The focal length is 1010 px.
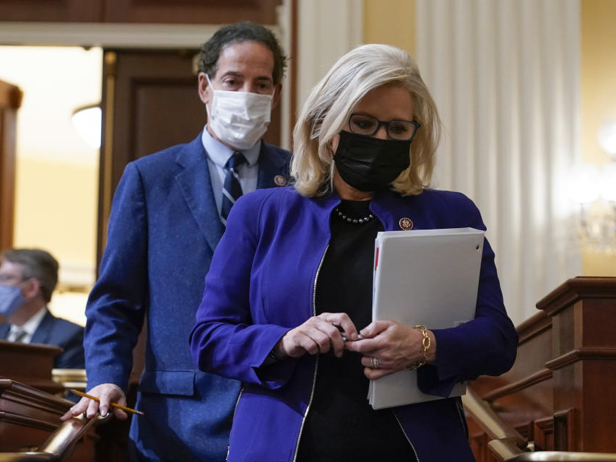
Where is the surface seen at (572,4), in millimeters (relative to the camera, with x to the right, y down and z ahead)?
(1426, -1222, 5445)

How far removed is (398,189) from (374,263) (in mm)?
241

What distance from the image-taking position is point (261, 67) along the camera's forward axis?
2.81 m

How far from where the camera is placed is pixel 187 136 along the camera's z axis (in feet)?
17.8

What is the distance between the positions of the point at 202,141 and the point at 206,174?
151 millimetres

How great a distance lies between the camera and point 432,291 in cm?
191

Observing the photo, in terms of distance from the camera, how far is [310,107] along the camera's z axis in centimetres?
211

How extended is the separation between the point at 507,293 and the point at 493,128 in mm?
886

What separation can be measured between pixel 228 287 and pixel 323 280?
0.20m

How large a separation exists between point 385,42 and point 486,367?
149 inches

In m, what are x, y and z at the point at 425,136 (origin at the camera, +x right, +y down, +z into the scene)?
(0.25, -0.20, 2.14)

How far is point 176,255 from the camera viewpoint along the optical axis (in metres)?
2.66

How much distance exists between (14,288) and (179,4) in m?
1.81

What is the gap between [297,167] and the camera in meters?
2.17

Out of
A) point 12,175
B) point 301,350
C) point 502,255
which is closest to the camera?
point 301,350

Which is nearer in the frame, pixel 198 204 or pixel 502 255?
pixel 198 204

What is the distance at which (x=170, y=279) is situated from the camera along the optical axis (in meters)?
2.64

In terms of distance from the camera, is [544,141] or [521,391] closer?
[521,391]

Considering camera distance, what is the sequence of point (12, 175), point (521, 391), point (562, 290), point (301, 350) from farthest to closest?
point (12, 175) > point (521, 391) > point (562, 290) > point (301, 350)

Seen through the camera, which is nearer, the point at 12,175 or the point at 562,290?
the point at 562,290

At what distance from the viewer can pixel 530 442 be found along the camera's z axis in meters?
2.64

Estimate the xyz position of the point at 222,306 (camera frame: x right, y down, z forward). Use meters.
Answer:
(-0.17, 0.15, 2.01)

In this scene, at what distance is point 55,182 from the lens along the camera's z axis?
32.8 ft
